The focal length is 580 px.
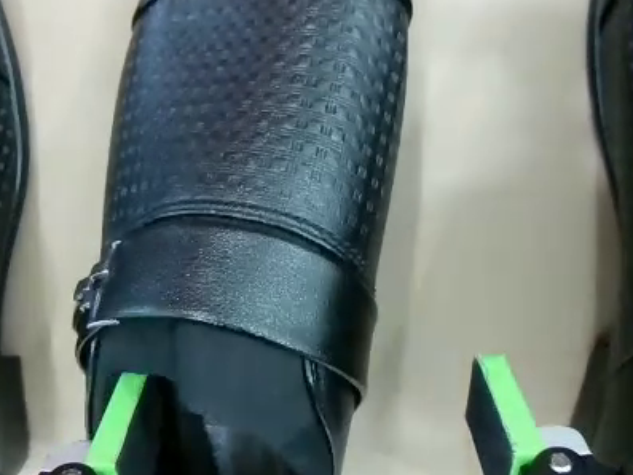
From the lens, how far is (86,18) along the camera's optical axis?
19.0 centimetres

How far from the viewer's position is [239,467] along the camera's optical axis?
0.387 ft

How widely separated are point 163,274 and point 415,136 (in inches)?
4.00

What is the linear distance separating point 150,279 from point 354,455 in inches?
5.27

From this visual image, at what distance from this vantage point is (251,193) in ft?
0.44

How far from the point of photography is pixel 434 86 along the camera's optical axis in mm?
185

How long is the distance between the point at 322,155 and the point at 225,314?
45 mm

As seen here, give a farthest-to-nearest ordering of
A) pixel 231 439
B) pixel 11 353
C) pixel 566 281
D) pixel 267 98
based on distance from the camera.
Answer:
pixel 11 353
pixel 566 281
pixel 267 98
pixel 231 439

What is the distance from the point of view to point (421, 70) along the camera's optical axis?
185 mm

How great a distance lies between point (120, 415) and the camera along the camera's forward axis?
10.8cm

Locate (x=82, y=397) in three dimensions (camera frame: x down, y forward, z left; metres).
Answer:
(0.070, 0.228, 0.100)

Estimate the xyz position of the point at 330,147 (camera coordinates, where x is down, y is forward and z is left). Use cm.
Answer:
(-2.2, 14.0, -0.4)

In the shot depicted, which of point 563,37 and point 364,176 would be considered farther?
point 563,37

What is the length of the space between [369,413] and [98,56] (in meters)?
0.17

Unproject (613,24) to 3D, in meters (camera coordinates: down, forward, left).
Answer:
(-0.064, 0.153, -0.091)

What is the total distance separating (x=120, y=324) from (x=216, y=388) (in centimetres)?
2.6

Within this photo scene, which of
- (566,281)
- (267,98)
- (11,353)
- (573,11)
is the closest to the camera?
(267,98)

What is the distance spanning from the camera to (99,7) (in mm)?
188

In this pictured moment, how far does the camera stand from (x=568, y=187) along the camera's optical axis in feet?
0.62

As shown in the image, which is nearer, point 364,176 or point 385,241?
point 364,176

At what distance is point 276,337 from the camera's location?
0.401 feet

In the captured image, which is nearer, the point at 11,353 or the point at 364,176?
the point at 364,176
